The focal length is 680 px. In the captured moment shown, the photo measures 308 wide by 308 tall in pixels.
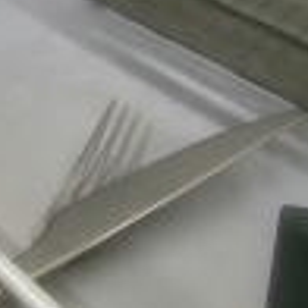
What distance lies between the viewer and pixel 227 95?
282mm

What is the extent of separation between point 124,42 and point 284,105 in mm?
71

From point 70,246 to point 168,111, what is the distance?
7.8cm

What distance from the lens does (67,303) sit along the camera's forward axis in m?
0.229

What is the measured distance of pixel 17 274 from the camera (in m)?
0.215

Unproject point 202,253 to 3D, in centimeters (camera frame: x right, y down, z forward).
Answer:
(1.5, 3.4, 24.1)

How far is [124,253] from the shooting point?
241 mm

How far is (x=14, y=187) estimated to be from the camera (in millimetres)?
257

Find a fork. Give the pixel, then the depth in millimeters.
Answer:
(99, 162), 263 millimeters

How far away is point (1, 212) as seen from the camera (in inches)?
9.83

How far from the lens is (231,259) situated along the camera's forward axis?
0.787 ft

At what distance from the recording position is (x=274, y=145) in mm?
268

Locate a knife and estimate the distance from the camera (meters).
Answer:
(162, 193), 0.234 meters

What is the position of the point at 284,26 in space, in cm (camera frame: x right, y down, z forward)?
(4.3, -4.4, 26.1)
